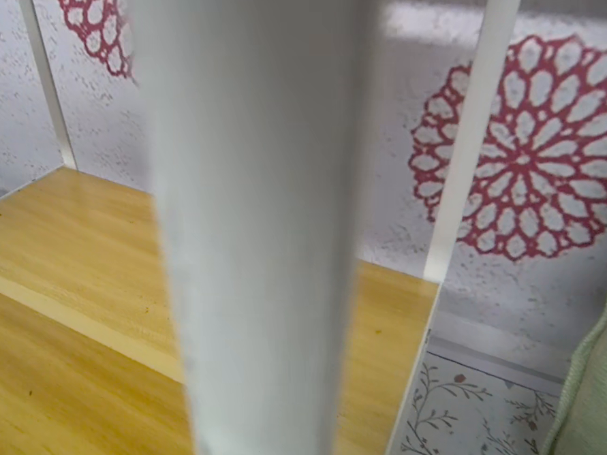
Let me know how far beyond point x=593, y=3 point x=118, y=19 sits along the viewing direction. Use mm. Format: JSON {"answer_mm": 127}
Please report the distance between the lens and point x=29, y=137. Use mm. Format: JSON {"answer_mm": 579}
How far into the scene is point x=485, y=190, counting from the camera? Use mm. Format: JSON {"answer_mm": 405}
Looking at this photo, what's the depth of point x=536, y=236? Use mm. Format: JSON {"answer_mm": 407}
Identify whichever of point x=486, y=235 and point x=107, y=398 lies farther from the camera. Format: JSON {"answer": "point x=486, y=235"}
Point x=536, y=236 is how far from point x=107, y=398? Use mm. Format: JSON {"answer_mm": 361}
